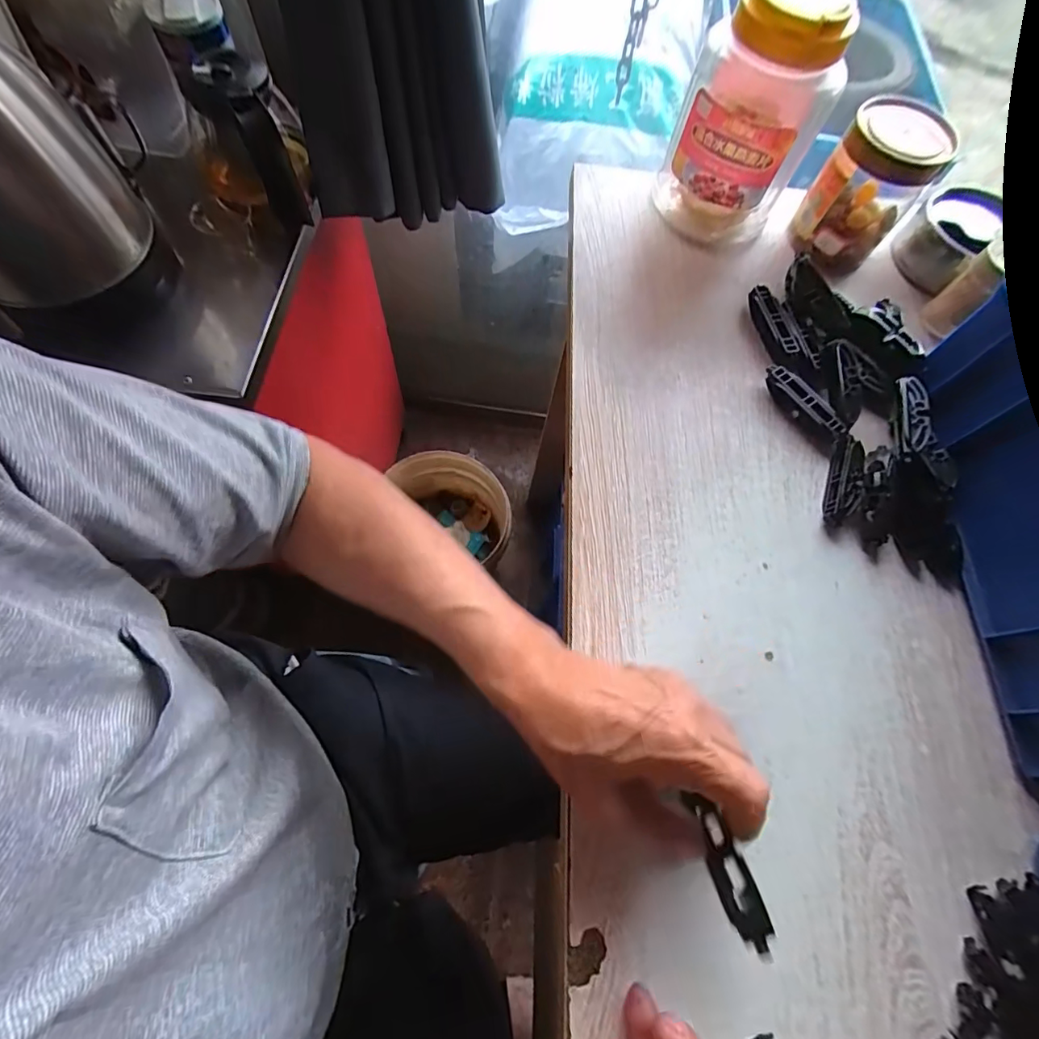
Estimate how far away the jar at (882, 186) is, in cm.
45.2
